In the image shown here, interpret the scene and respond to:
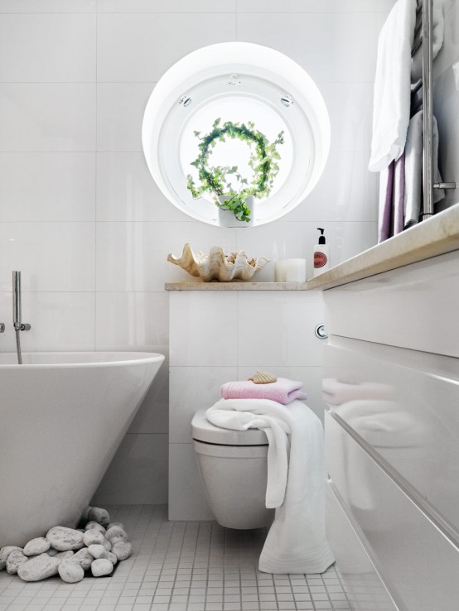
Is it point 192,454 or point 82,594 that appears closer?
point 82,594

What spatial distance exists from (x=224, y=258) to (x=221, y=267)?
0.04 metres

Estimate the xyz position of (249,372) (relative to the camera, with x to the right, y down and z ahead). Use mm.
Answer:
(83, 275, 2209)

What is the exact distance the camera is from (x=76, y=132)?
241 centimetres

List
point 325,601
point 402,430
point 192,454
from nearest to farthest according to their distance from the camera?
point 402,430 < point 325,601 < point 192,454

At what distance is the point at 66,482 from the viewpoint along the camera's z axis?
1.78m

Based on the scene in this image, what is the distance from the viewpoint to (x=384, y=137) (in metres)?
2.04

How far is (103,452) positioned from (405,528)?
1292 millimetres

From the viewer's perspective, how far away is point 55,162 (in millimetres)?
2408

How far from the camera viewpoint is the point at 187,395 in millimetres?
2197

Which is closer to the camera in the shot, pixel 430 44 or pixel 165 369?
pixel 430 44

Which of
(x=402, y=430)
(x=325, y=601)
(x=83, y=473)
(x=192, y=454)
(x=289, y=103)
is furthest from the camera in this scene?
(x=289, y=103)

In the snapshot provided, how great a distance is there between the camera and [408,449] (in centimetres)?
71

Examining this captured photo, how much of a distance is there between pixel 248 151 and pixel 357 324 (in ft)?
6.27

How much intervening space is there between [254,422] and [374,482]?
0.84 meters

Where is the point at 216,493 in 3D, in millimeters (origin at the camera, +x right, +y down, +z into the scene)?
(-41, 609, 1754)

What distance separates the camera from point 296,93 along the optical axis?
265cm

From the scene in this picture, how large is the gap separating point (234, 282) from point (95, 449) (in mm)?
845

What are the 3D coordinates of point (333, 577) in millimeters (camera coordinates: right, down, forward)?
(317, 829, 1655)

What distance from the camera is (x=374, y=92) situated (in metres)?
2.21

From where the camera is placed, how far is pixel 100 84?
2414 mm

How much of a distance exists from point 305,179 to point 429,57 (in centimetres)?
100

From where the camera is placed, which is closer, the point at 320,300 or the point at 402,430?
the point at 402,430
